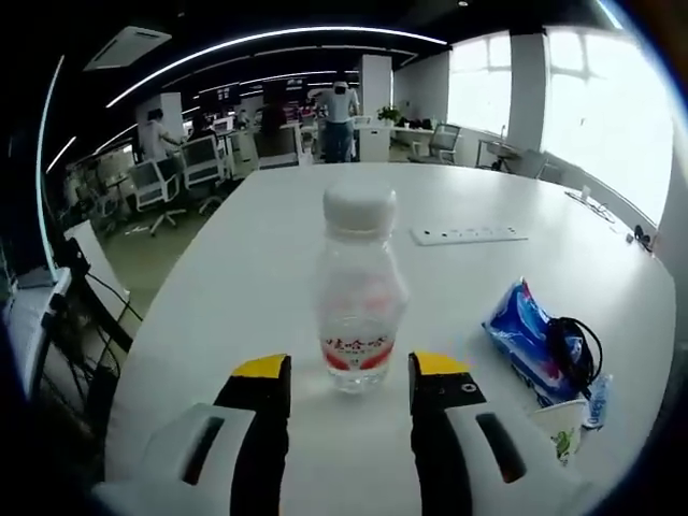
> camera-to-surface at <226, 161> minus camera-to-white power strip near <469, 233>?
71.8 in
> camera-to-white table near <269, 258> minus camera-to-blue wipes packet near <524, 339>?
6.7 in
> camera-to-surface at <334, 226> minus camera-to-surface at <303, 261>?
-9.7 in
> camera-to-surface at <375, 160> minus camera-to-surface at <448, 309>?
101.4 in
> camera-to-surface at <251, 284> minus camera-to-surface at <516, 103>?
-59.9 in
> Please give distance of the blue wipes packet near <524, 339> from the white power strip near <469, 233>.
10.7 in
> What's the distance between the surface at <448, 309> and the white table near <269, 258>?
10.8 in
